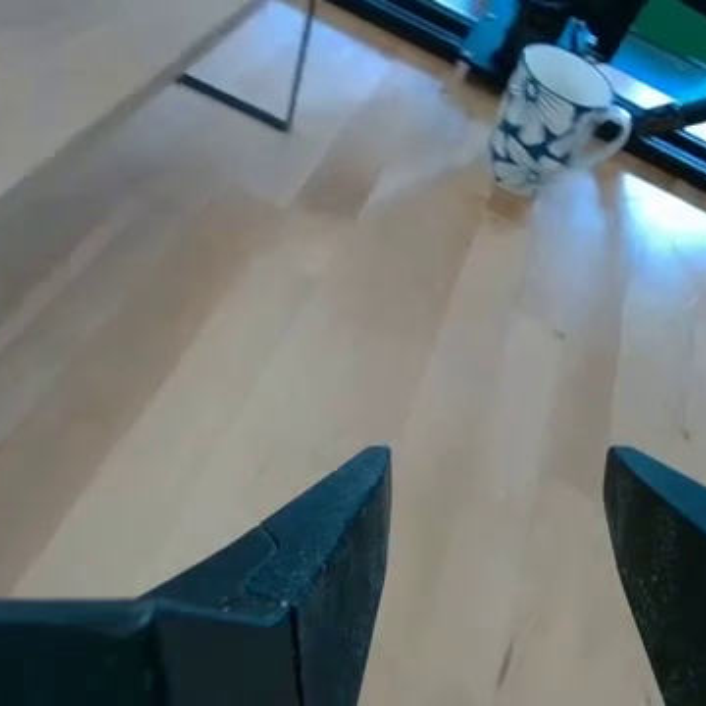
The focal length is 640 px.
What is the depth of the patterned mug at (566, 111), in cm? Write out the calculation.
Physical size ~ 11.0 cm
Opposite edges: (540, 185), (585, 62)
Size in the image = sqrt((585 - 540)**2 + (185 - 62)**2) = 131 px
Depth = focal length * physical size / size in the image = 640 * 11.0 / 131 = 53.7 cm
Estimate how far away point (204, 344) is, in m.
0.39
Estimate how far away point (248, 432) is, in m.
0.37
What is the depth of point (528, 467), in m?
0.42
